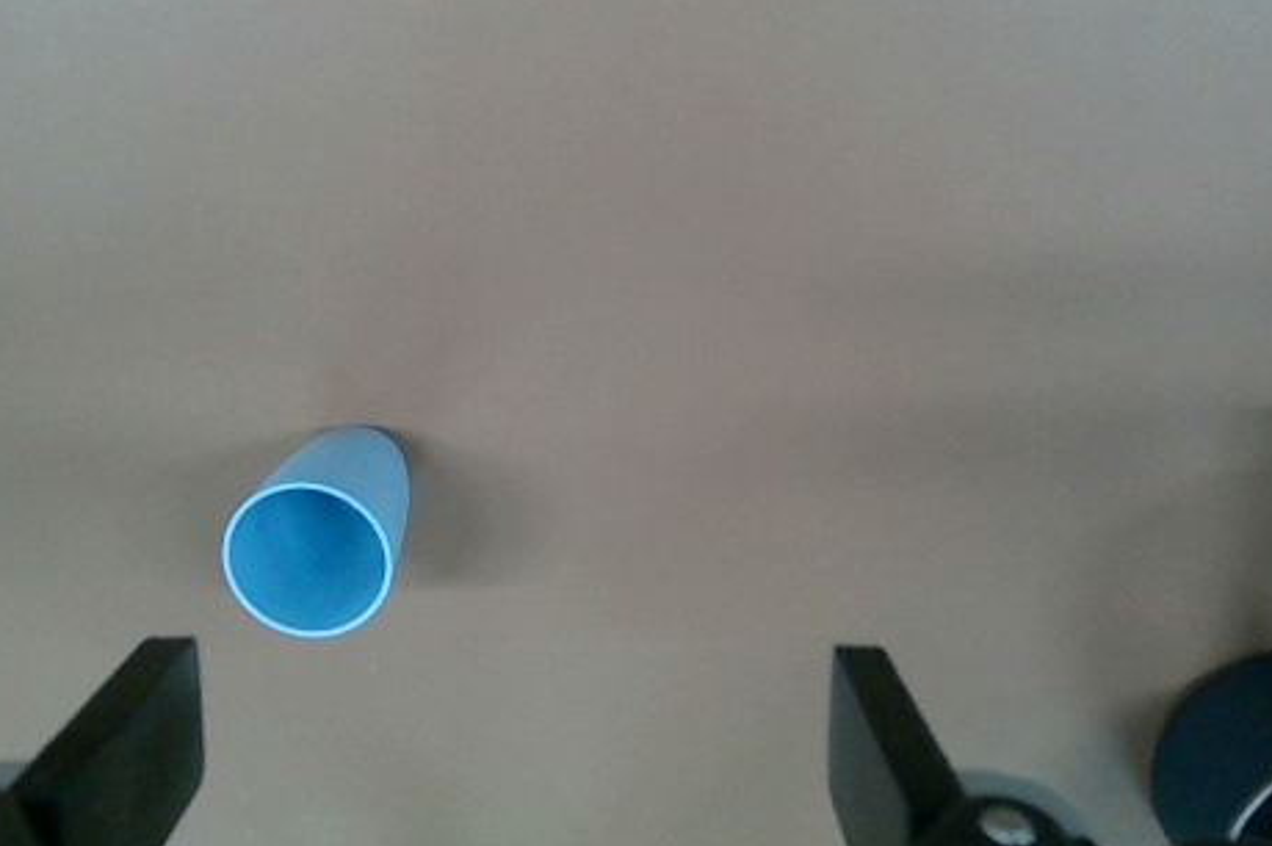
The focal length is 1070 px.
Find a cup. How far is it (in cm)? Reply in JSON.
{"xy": [308, 551], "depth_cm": 54.9}
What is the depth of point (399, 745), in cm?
63.2
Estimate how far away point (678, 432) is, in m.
0.586
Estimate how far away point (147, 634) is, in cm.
61.7
